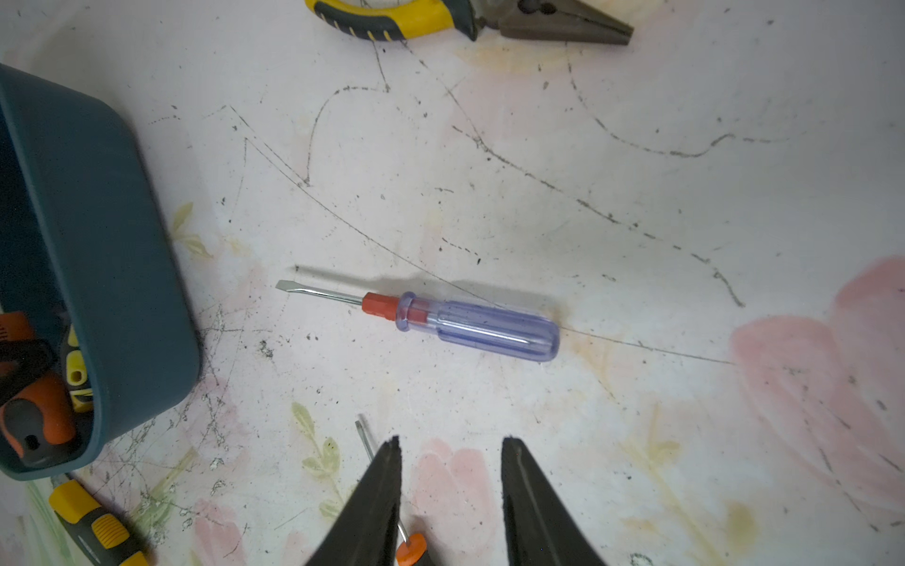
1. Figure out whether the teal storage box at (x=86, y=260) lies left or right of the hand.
left
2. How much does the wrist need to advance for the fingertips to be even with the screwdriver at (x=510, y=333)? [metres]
about 0.061 m
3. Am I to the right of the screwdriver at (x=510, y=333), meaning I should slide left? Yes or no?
no
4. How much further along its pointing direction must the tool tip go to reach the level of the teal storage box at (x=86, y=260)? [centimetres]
about 10.3 cm
